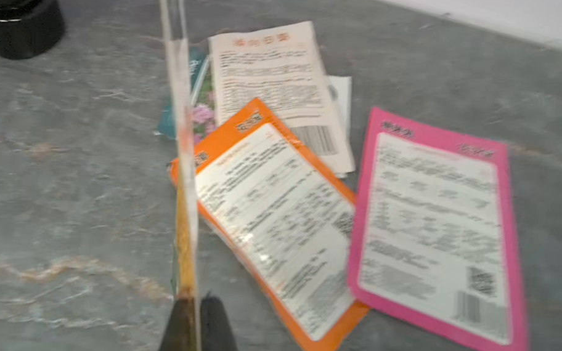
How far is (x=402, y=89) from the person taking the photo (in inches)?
17.45

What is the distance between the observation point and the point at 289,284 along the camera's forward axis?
1.055 ft

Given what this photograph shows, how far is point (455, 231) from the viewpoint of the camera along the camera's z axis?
364mm

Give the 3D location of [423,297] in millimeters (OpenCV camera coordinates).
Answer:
(92, 74, 333)

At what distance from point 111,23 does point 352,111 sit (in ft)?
0.963

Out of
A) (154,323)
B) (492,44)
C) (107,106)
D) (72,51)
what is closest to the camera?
(154,323)

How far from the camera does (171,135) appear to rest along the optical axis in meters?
0.380

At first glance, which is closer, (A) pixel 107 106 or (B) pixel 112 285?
(B) pixel 112 285

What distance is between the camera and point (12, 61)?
40.6cm

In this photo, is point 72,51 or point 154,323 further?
point 72,51

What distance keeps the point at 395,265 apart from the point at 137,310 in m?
0.189

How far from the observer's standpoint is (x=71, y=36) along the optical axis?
1.440 ft

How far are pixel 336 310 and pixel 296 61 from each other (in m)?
0.227

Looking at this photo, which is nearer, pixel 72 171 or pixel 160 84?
pixel 72 171

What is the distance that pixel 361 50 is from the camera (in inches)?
18.52

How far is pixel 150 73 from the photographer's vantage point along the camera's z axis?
42.0 centimetres

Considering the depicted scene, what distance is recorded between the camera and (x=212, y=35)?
0.462 meters

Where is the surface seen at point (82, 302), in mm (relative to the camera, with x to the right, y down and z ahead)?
(-143, 85, 295)

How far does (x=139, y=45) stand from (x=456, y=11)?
1.191 feet

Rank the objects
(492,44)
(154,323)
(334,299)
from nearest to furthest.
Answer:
1. (154,323)
2. (334,299)
3. (492,44)

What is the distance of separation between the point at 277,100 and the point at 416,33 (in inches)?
7.73

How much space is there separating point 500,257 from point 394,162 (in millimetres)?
93

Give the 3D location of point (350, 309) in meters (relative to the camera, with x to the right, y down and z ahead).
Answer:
(0.043, 0.081, 0.321)
